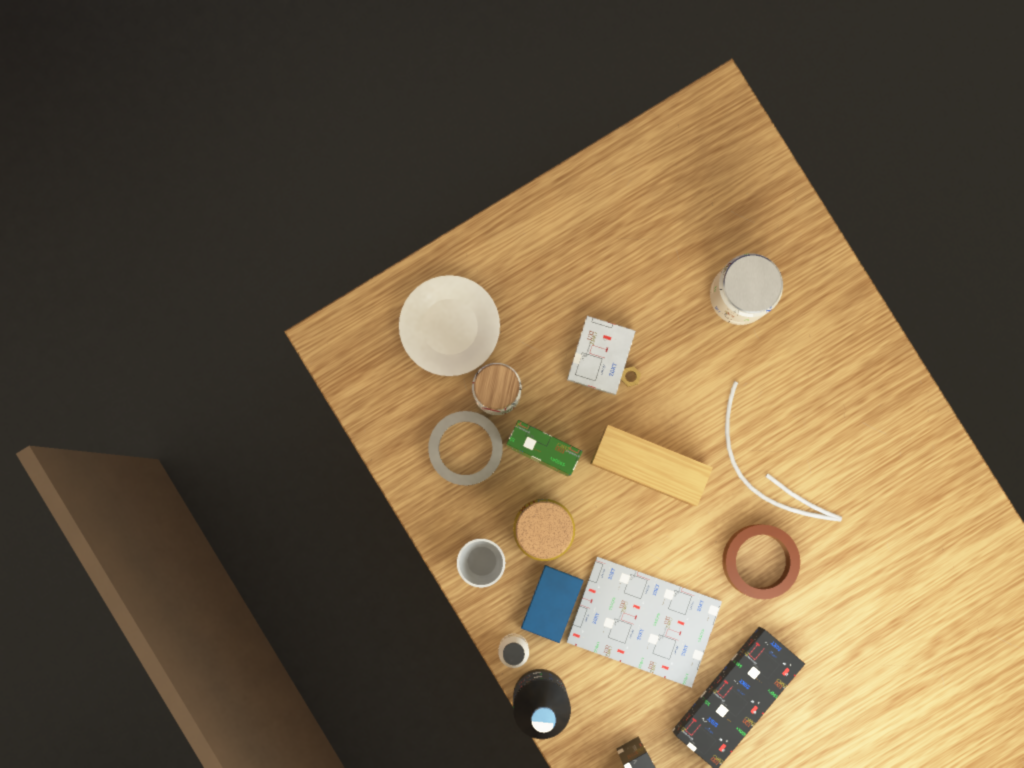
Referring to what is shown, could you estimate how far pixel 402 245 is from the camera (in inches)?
136.34

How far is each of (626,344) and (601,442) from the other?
0.15m

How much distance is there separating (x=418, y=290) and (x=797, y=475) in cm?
59.8

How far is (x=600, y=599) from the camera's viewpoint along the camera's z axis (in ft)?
9.05

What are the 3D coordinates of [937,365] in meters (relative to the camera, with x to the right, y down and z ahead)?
(0.749, -0.033, 3.452)

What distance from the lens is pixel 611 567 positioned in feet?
9.06

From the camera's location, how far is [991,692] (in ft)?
9.06

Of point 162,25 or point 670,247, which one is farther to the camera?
point 162,25

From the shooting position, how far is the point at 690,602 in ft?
9.05

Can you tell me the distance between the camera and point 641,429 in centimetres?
278.3

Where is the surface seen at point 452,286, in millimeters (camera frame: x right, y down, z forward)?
(-84, -138, 2781)

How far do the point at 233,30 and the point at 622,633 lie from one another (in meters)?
1.38

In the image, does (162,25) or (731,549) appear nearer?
(731,549)

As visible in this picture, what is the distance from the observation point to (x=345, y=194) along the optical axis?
3.47 metres

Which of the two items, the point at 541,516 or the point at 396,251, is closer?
the point at 541,516

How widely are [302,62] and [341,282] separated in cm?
39.9

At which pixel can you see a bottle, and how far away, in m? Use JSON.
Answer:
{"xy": [513, 650], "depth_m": 2.663}

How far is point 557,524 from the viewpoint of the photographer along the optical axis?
104.81 inches
